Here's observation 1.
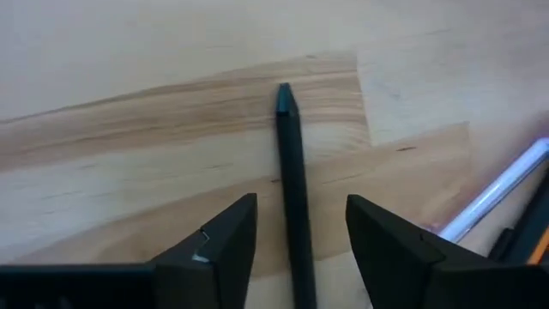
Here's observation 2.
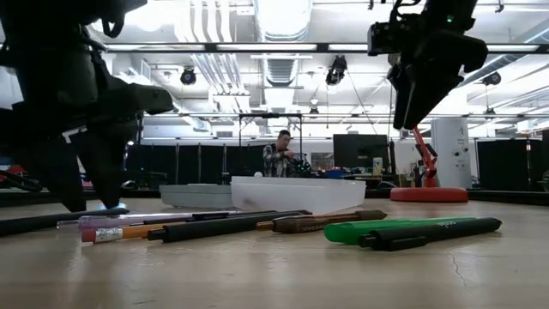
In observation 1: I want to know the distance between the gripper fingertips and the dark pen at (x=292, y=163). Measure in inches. Approximately 0.7 inches.
